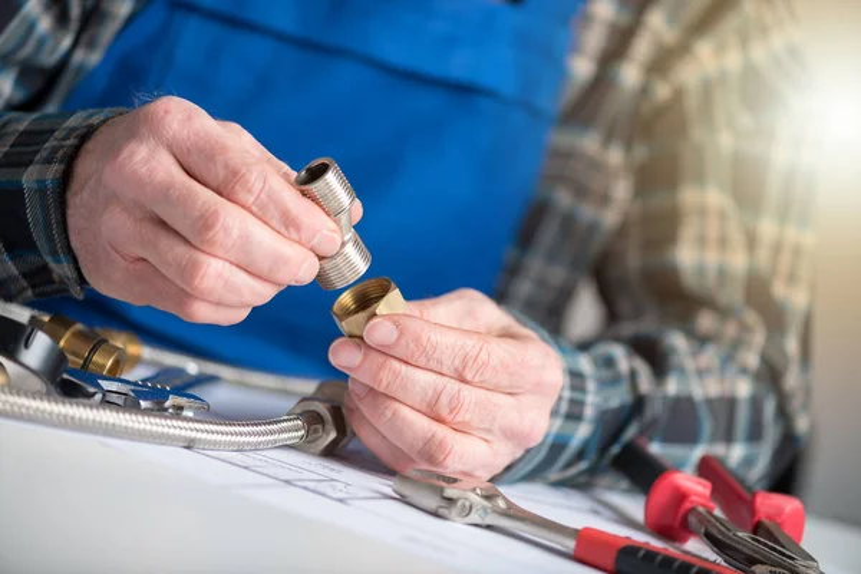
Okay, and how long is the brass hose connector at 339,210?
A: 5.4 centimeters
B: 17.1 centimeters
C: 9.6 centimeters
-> A
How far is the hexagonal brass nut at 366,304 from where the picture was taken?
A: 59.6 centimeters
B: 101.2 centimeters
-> A
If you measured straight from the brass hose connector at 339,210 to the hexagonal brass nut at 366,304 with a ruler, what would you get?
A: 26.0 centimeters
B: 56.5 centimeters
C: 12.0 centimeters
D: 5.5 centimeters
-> D
